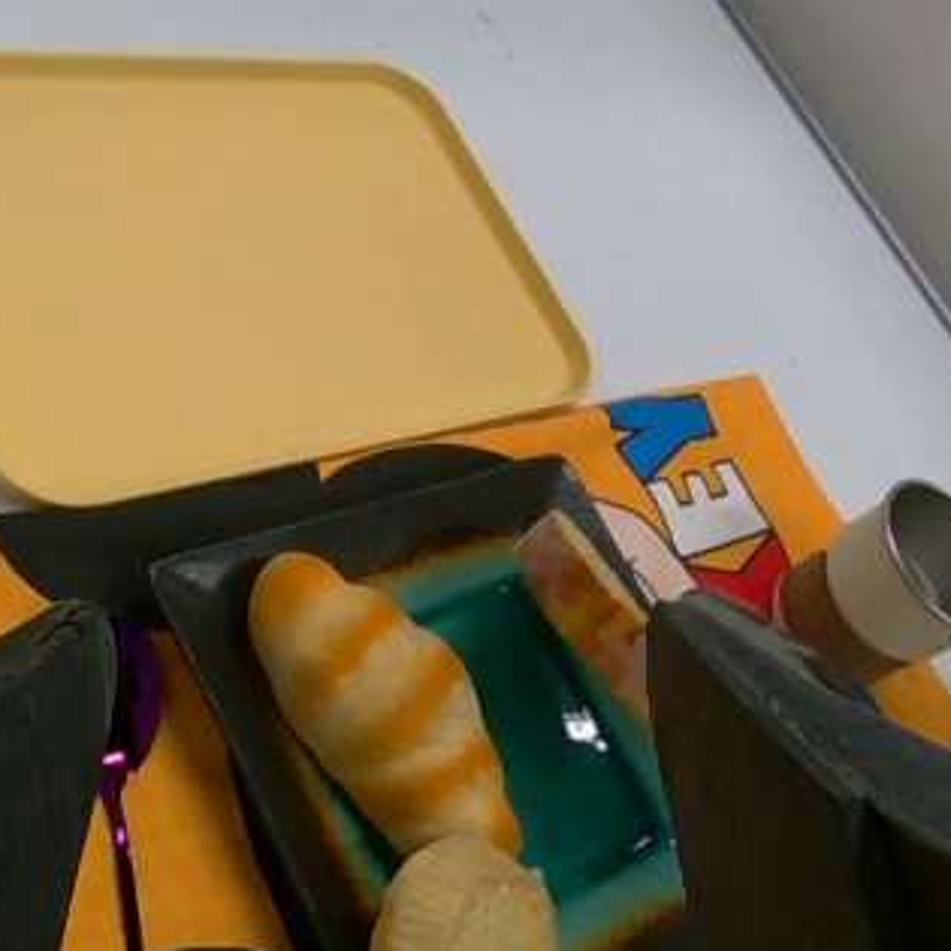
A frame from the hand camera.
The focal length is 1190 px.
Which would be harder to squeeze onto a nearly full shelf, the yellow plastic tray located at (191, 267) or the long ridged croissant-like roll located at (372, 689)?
The yellow plastic tray
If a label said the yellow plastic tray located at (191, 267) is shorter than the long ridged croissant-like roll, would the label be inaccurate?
Yes
